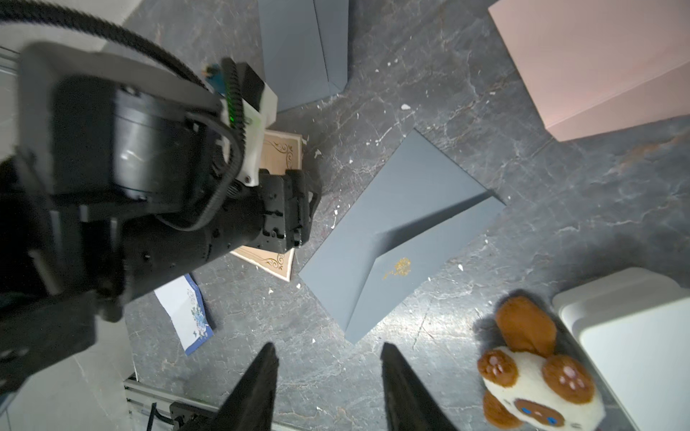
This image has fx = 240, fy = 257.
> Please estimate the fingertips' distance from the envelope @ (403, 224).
Close to 7.3 inches.
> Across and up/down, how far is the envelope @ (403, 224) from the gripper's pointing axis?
You'd move 2.9 inches right and 1.4 inches down.
